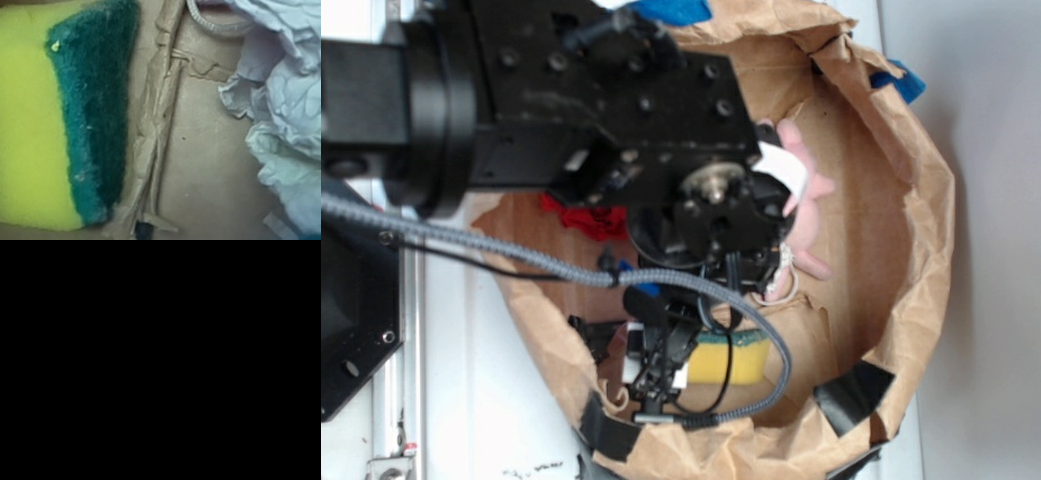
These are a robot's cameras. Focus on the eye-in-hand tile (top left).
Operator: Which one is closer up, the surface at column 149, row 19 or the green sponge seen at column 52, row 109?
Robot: green sponge seen at column 52, row 109
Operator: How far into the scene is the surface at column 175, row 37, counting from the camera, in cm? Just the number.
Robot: 11.4
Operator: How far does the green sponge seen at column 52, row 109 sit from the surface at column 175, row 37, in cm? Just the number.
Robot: 4.6
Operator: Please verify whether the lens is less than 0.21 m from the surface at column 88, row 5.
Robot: Yes
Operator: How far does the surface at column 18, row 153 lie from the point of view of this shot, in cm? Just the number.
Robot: 8.8
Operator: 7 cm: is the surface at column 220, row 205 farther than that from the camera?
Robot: Yes
